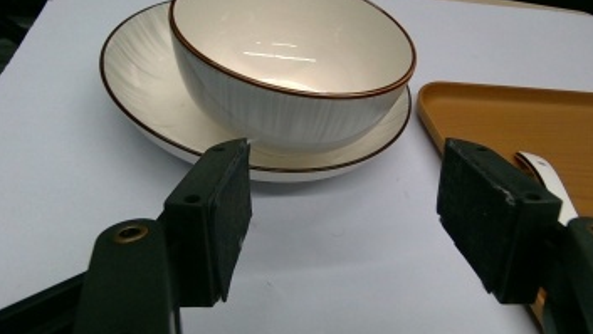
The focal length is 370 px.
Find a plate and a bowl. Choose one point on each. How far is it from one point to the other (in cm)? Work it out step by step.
Plate: at (143, 81), depth ≈ 21.0 cm
Bowl: at (269, 88), depth ≈ 13.6 cm
Offset in the image plane ≈ 8.6 cm
Depth offset = 21.0 - 13.6 = 7.4 cm
Straight-line distance = √(offset in the image plane² + depth offset²) = √(8.6² + 7.4²) = 11.3 cm
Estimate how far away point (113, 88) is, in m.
0.18
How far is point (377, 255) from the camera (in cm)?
17.1
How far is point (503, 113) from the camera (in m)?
0.29
